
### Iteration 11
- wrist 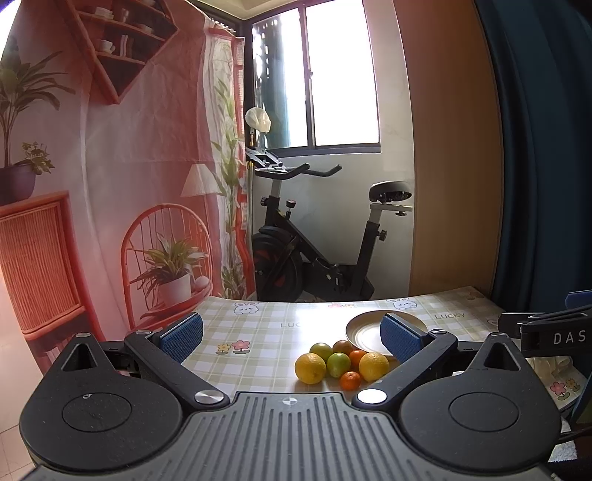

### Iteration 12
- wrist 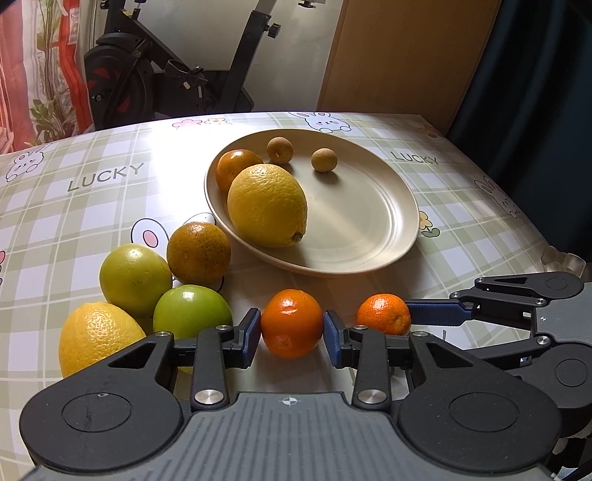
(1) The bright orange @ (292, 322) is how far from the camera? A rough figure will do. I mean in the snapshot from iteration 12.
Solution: The depth at the bright orange @ (292, 322) is 13 centimeters.
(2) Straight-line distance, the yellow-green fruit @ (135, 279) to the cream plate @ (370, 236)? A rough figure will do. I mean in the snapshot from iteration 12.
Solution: The vector from the yellow-green fruit @ (135, 279) to the cream plate @ (370, 236) has a length of 18 centimeters.
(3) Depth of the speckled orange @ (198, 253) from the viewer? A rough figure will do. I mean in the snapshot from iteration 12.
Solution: The speckled orange @ (198, 253) appears at a camera distance of 16 centimeters.
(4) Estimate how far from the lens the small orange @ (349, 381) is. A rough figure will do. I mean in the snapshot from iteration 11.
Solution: The picture puts the small orange @ (349, 381) at a depth of 42 centimeters.
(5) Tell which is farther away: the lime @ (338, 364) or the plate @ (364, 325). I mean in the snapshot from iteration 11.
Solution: Of the two, the lime @ (338, 364) and the plate @ (364, 325), the farther is the plate.
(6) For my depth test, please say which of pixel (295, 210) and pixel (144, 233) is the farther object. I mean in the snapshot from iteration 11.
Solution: Comparing how far pixel (295, 210) and pixel (144, 233) are from the camera, the farther is pixel (295, 210).
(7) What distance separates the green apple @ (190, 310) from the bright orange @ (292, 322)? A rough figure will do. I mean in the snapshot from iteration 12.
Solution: The distance separating the green apple @ (190, 310) and the bright orange @ (292, 322) is roughly 5 centimeters.
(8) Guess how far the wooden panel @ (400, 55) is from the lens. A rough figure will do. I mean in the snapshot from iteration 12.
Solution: In camera coordinates, the wooden panel @ (400, 55) has a depth of 42 centimeters.
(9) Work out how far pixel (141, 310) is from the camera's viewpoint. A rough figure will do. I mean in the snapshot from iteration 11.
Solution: Seen from the camera, pixel (141, 310) lies at a depth of 72 centimeters.
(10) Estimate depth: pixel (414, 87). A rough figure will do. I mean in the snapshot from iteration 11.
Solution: Looking through the camera, pixel (414, 87) is about 71 centimeters away.
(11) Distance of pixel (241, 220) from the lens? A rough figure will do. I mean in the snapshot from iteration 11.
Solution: Measured from the camera, pixel (241, 220) is 140 centimeters away.
